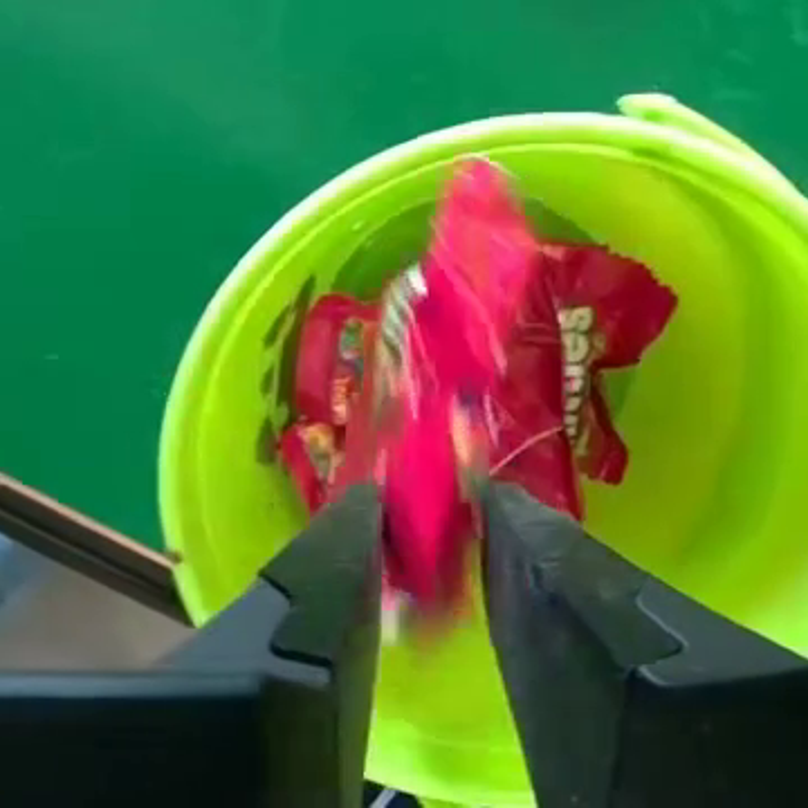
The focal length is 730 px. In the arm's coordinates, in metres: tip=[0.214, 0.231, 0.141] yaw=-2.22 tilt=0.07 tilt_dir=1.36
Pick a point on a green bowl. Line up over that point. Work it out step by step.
Green bowl: at (768, 416)
Going straight down, the gripper lands at: (448, 523)
Gap right in the picture: about 0.078 m
Gap up in the picture: about -0.011 m, after correcting for the viewing angle (in raw pixels, the point is above the landing spot)
Picture right, in the arm's axes = (cos(yaw), sin(yaw)) = (cos(-2.22), sin(-2.22)) = (-0.605, -0.797)
Picture up, in the arm's axes = (-sin(yaw), cos(yaw)) = (0.797, -0.605)
Move = gap right * picture right + gap up * picture up = 0.078 * (-0.605, -0.797) + (-0.011) * (0.797, -0.605) = (-0.056, -0.056) m
Goal = tip + move = (0.214, 0.231) + (-0.056, -0.056) = (0.158, 0.175) m
Length of the move = sqrt((-0.056)^2 + (-0.056)^2) = 0.079 m
Already lined up (within 0.02 m)? 0.079 >= 0.02, so no
